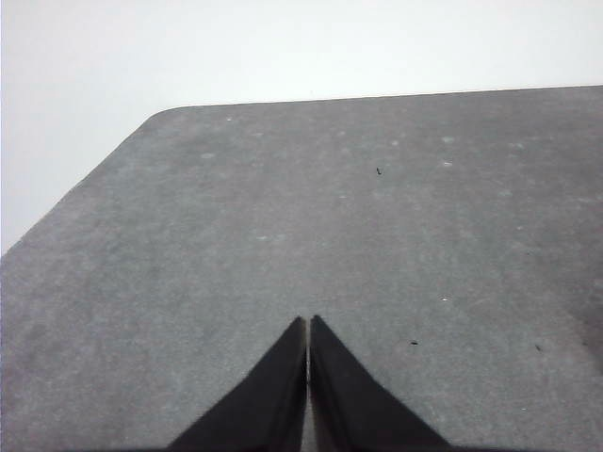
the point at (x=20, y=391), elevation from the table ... 0 inches
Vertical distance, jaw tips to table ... 5 inches
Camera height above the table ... 8 inches
